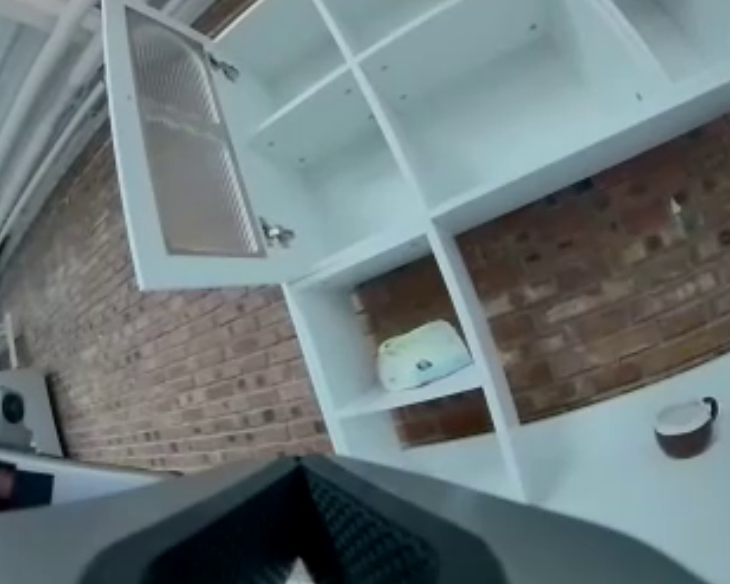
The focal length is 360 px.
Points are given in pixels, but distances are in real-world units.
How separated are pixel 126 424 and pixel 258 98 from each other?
5.043 ft

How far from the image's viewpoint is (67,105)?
1202 millimetres

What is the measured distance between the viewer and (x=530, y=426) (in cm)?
72.2

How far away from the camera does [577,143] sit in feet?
1.538

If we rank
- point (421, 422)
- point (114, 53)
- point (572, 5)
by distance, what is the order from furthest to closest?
point (421, 422), point (572, 5), point (114, 53)

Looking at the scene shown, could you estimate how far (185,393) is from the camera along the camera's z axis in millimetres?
1214

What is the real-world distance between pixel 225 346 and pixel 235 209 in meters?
0.682

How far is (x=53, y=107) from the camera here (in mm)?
1162

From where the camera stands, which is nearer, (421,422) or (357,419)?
(357,419)

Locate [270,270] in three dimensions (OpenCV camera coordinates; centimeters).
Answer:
(-16.6, -3.8, 61.1)

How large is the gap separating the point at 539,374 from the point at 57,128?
228.3cm

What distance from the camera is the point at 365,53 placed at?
0.576 m

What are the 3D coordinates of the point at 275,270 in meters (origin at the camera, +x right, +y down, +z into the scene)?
(-0.160, -0.038, 0.623)

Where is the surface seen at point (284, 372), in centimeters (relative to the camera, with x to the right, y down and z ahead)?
(-23.7, 24.4, 104.0)

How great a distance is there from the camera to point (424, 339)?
24.91 inches

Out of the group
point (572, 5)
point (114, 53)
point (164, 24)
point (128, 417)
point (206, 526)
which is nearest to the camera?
point (206, 526)

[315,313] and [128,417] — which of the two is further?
[128,417]

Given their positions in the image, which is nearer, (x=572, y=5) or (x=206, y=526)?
(x=206, y=526)

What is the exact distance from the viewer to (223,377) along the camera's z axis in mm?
1136

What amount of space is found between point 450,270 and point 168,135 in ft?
1.630

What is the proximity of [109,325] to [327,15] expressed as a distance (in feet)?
5.176

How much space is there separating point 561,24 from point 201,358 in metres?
1.369

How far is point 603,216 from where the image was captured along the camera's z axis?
28.33 inches
